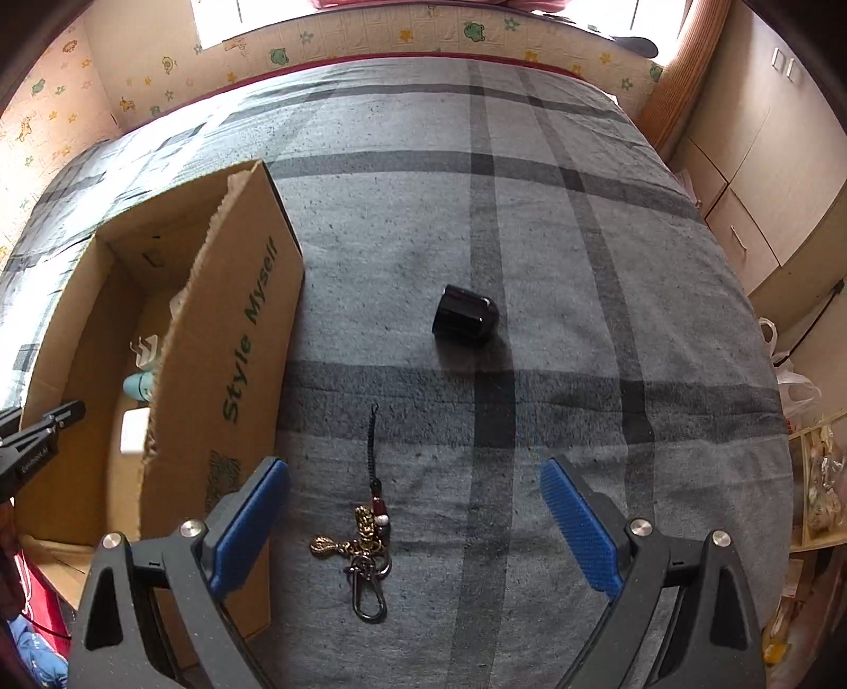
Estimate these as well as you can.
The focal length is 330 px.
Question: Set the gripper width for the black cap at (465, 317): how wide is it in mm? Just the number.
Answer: 42

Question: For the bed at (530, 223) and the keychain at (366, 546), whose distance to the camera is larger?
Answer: bed

